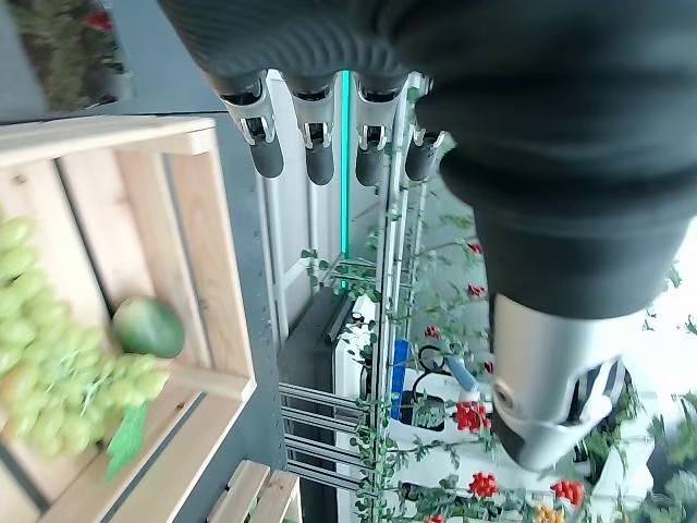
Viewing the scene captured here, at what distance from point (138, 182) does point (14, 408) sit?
0.244m

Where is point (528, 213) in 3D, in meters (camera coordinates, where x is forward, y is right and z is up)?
(0.060, 0.030, 0.012)

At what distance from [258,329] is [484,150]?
779 mm

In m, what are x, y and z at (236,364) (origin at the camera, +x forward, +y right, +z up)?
(0.501, -0.175, -0.122)

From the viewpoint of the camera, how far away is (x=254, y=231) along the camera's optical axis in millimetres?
705

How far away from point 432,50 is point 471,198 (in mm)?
27

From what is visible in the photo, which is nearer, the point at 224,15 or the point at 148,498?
the point at 224,15

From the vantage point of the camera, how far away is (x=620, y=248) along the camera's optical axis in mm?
59

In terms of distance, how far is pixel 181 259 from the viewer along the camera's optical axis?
1.408 ft

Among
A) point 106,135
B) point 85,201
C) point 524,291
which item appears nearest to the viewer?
point 524,291

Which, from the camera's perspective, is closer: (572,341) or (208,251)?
(572,341)

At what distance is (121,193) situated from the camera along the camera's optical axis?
1.276 ft

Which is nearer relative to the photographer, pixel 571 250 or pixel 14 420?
pixel 571 250

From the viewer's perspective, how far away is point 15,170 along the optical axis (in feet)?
0.960

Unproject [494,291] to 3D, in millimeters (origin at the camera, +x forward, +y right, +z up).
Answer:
(82, 33, -2)

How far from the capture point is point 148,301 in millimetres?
431

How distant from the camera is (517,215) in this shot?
0.062m

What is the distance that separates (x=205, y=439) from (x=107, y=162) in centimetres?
34.7

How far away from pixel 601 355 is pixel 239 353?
474 mm

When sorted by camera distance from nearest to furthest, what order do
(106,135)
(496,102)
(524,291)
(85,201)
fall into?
(496,102), (524,291), (106,135), (85,201)

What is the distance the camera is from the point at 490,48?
0.161 ft

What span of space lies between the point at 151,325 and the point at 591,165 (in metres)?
0.474

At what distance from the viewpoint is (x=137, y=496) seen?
0.377 m
